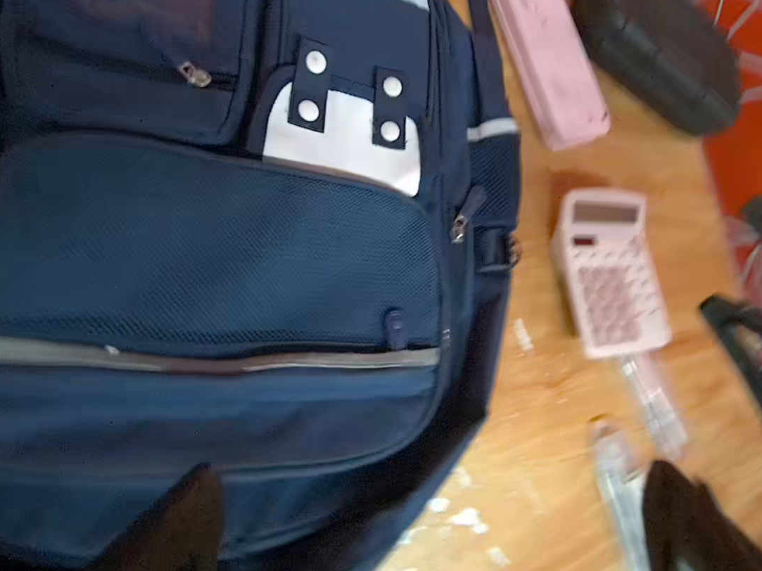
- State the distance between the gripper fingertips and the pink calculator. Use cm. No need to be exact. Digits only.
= 40
